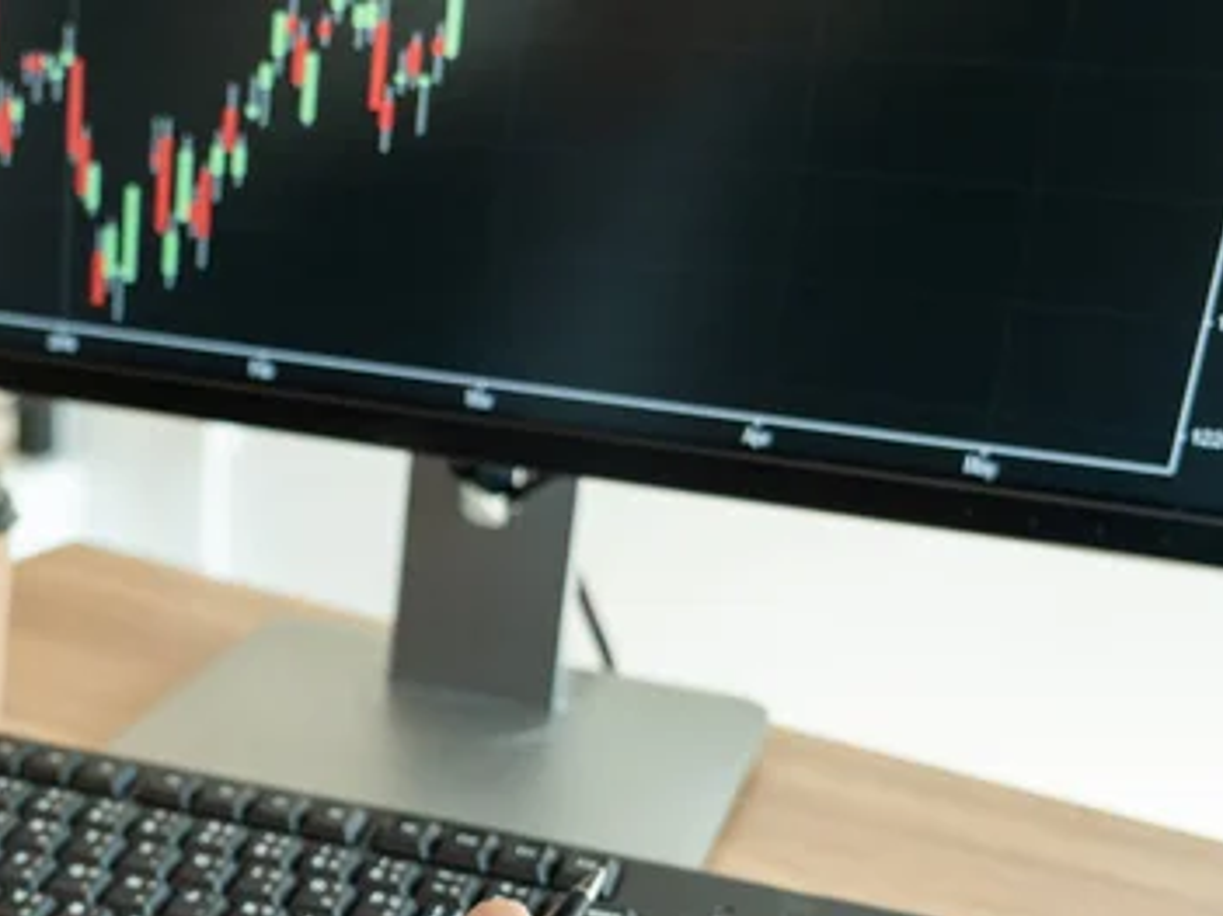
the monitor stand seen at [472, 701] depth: 1217mm
